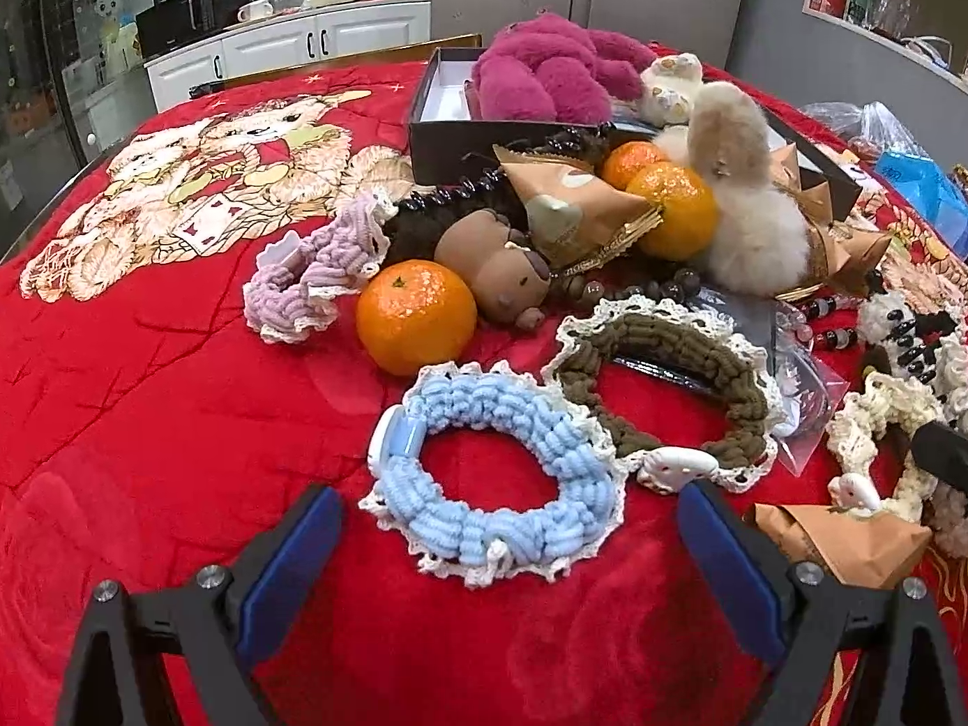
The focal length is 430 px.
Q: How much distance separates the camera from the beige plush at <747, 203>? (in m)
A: 0.148 m.
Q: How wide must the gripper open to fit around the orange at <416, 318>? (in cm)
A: 3.8 cm.
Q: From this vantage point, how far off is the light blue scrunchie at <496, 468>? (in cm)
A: 12.1 cm.
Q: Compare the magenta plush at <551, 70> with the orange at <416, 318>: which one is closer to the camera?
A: The orange.
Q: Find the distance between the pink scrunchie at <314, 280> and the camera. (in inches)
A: 4.9 in.
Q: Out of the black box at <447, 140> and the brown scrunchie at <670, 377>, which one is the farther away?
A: The black box.
